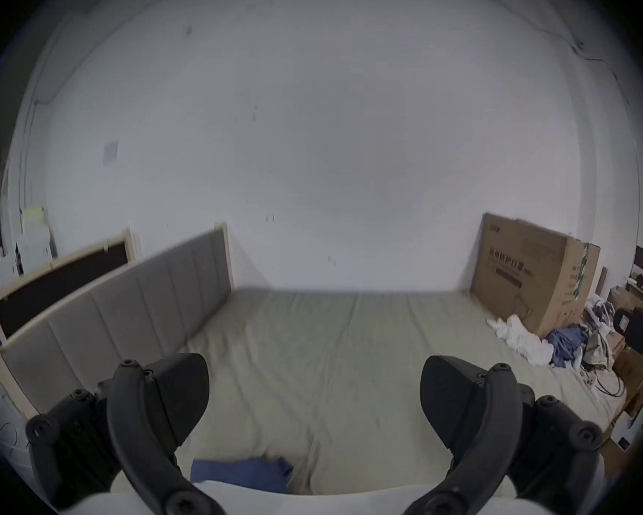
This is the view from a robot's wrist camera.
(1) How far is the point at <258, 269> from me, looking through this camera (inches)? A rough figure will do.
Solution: 47
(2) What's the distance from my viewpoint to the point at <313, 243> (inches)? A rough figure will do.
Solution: 44
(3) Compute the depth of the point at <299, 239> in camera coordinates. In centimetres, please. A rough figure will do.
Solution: 112
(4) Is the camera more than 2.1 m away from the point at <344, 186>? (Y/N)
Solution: N.
